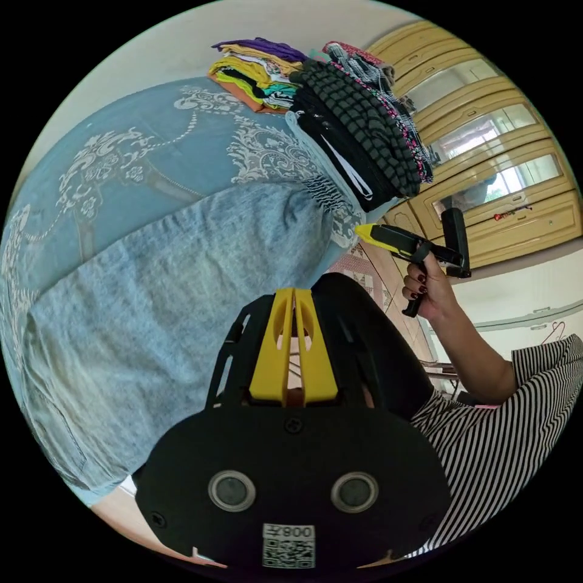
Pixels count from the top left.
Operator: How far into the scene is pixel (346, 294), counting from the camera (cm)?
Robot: 32.0
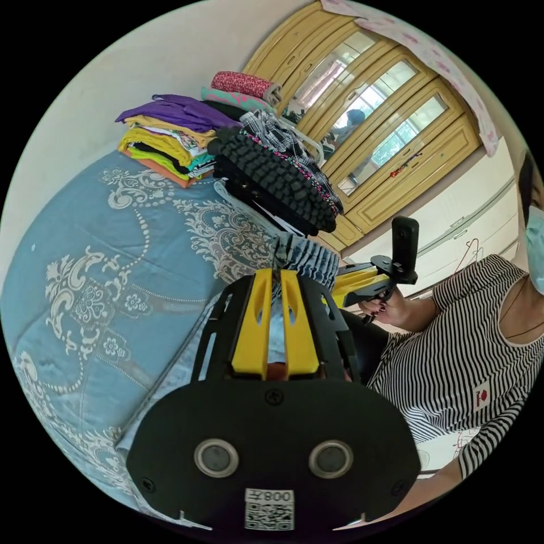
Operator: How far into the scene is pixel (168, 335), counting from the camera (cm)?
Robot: 29.7
